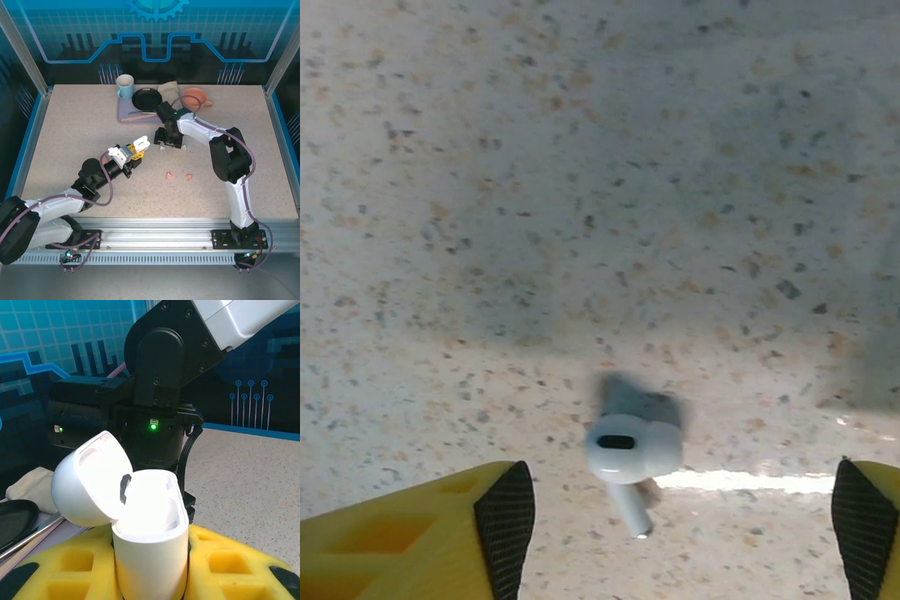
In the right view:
If the hand keeps moving straight where it points, how far until the fingertips are level with the white earbud seen at 633,452? Answer in a sentence. Along the gripper's pointing direction, the white earbud seen at 633,452 lies ahead of the fingertips by 1.3cm.
Does the ray from the fingers go within 2.3cm of the white earbud seen at 633,452? Yes.
